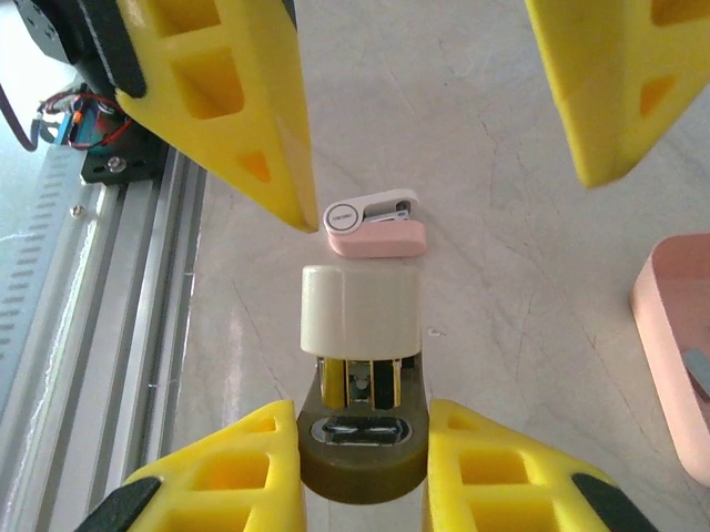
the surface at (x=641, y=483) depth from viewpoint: 0.219 meters
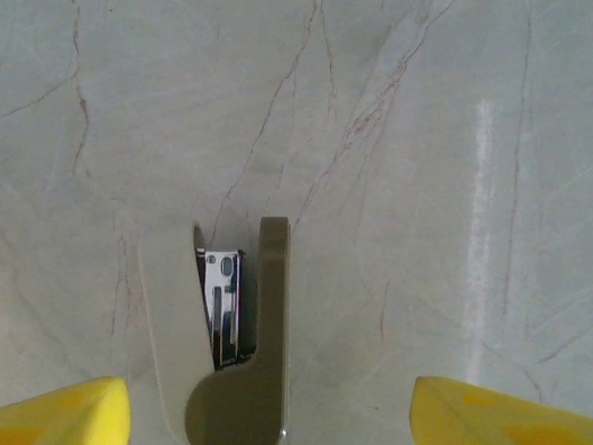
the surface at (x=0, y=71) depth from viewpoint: 0.141 meters
